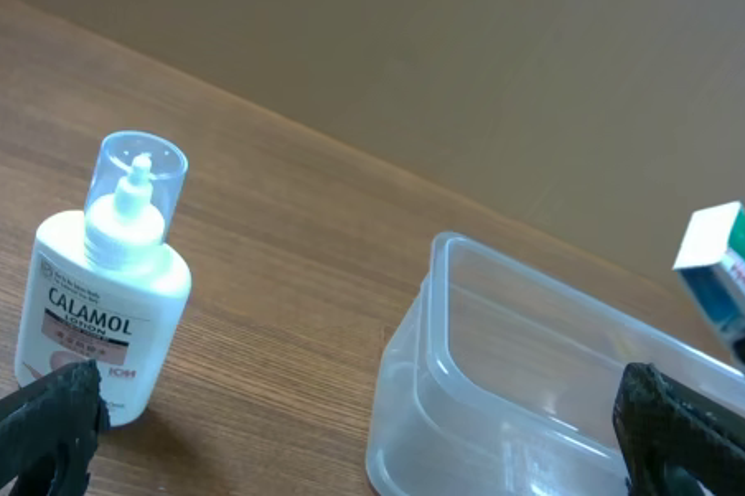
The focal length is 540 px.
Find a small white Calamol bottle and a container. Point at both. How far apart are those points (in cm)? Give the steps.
Small white Calamol bottle: at (109, 279), depth ≈ 19.3 cm
Container: at (510, 353), depth ≈ 36.5 cm
Offset across the image ≈ 20.7 cm
Depth offset = 36.5 − 19.3 = 17.2 cm
Straight-line distance = √(offset across the image² + depth offset²) = √(20.7² + 17.2²) = 26.9 cm
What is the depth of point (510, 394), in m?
0.38
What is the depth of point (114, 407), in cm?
23.1
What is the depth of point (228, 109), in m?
0.56
